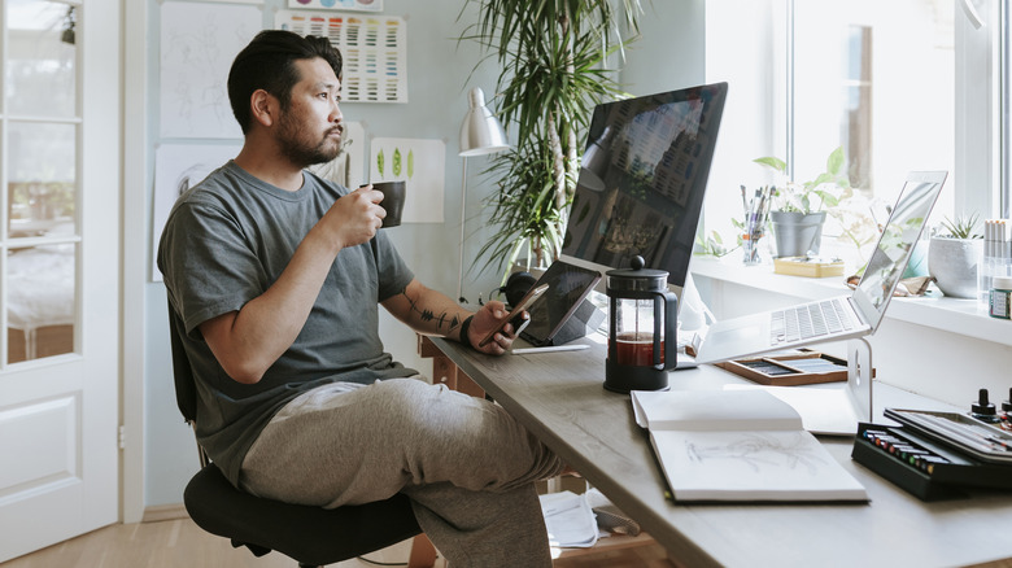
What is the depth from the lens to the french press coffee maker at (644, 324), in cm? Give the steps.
Opposite edges: (640, 255), (636, 391)
Actual size parallel to the image plane ≈ 20.6 cm
Size in the image = √((640 − 636)² + (391 − 255)²) = 136 px
Focal length ≈ 810 px
Depth = focal length × actual size / size in the image = 810 × 20.6 / 136 = 122.7 cm
